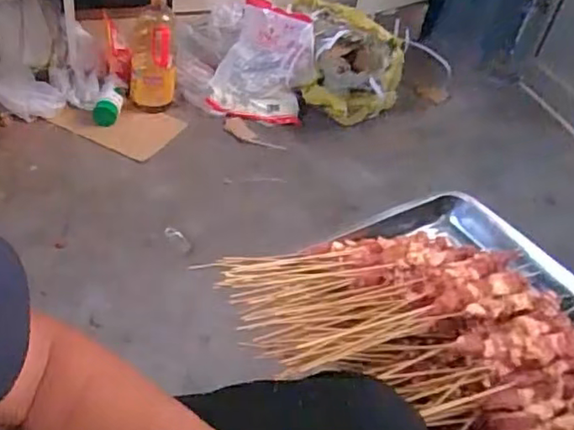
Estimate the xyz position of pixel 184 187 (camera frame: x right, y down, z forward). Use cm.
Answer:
(-22.4, -5.9, 123.7)

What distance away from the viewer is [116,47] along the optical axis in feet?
4.678

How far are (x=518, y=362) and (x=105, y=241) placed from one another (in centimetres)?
75.4

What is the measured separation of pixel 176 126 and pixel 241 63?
0.751 ft

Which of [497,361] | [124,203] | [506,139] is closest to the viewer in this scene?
[497,361]

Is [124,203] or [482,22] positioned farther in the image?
[482,22]

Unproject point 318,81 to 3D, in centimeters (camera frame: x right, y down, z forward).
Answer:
(6.3, -31.6, 141.5)

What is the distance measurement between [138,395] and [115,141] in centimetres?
107.5

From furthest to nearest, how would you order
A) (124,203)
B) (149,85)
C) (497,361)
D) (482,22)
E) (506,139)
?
(482,22)
(506,139)
(149,85)
(124,203)
(497,361)

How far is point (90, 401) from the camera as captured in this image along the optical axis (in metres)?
0.319

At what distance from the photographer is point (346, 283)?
690 mm

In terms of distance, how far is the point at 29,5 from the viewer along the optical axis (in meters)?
1.352

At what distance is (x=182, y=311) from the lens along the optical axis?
99.7 cm

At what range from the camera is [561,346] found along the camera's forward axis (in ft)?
1.988

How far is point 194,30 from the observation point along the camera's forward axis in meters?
1.490

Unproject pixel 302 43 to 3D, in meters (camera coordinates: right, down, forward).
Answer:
(0.027, -0.411, 1.428)

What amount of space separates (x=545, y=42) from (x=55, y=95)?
1219 millimetres

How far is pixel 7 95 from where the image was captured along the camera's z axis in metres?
1.320

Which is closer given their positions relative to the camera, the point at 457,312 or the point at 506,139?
the point at 457,312

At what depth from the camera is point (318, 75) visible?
142.4 centimetres

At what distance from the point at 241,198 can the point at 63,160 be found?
16.06 inches

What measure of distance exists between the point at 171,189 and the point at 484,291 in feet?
2.443

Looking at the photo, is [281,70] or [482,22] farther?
[482,22]
